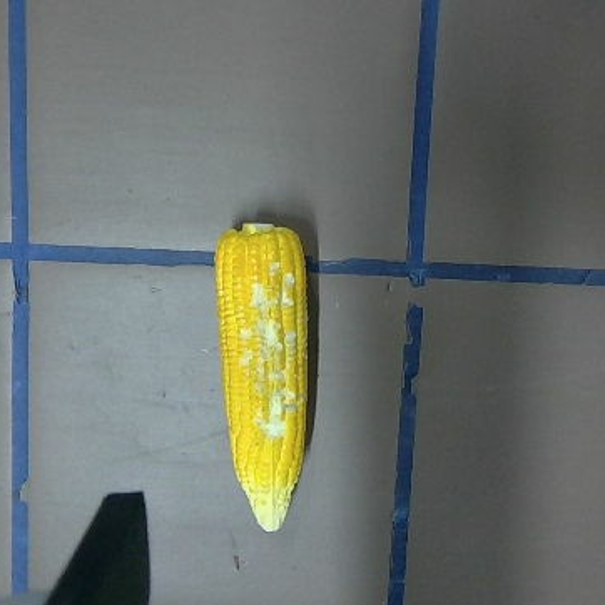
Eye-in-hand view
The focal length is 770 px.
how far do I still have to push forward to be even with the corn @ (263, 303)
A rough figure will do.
26 cm in the pointing direction.
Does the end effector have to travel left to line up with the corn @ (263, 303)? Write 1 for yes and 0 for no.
1
